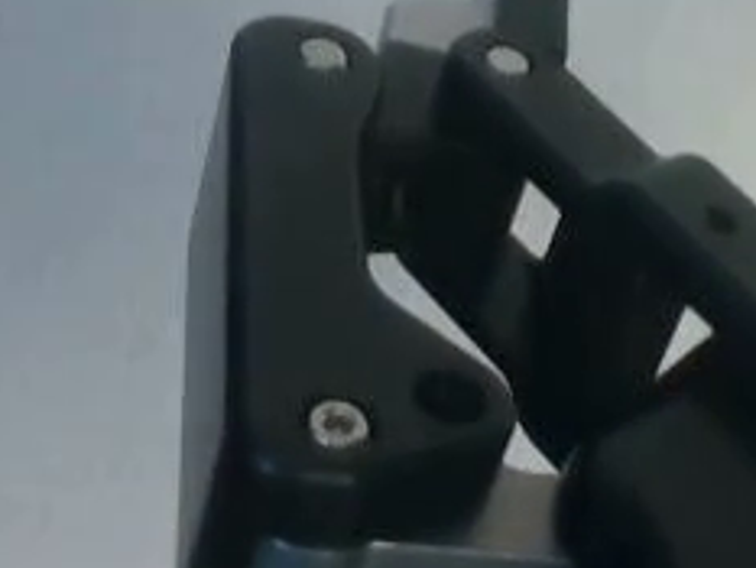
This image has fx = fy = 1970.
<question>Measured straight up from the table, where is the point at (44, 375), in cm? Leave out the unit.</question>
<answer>0.0</answer>
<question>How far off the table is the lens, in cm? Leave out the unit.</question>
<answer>30.2</answer>
